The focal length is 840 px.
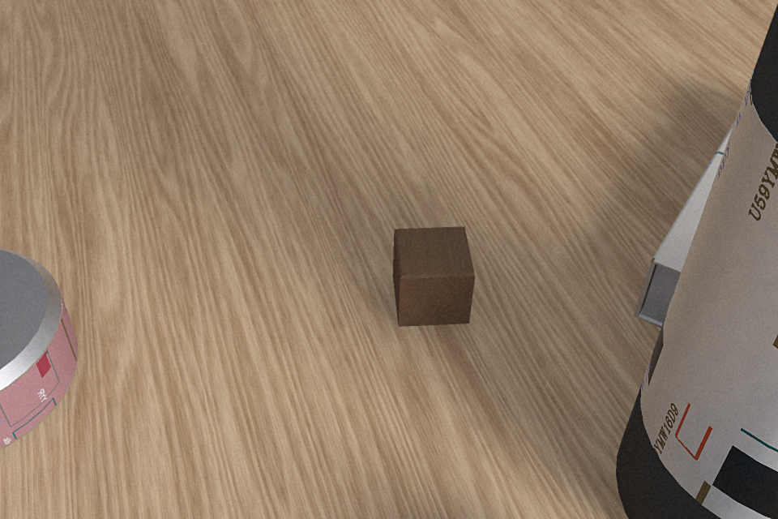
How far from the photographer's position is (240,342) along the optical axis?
1.124 feet

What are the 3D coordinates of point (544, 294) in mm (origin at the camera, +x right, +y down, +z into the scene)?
(67, 15, 366)

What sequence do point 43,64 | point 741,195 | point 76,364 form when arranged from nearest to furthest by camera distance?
point 741,195
point 76,364
point 43,64

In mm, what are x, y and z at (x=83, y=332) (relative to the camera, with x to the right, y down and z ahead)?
(-125, 30, 345)

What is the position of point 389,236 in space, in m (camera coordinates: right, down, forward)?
(0.000, -0.011, 0.391)

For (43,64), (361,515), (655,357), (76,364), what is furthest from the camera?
(43,64)

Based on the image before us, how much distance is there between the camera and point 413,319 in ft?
1.139

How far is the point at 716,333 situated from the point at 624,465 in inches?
3.47

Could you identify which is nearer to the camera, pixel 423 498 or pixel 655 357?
pixel 655 357

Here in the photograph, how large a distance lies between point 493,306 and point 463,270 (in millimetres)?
35

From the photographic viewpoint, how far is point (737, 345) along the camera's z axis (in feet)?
0.694

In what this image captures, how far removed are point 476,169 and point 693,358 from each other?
0.216 meters

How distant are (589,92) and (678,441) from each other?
282 millimetres

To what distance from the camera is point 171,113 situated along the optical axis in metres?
0.462

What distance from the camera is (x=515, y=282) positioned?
371 millimetres

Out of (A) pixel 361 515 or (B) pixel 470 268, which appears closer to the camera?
(A) pixel 361 515

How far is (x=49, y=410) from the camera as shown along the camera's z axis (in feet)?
1.015

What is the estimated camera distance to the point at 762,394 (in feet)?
0.692

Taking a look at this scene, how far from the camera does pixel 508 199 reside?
1.353ft

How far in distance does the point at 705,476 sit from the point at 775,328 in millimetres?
62

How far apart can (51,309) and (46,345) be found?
16 millimetres

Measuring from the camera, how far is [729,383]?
0.219m

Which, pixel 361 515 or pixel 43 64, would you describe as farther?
pixel 43 64
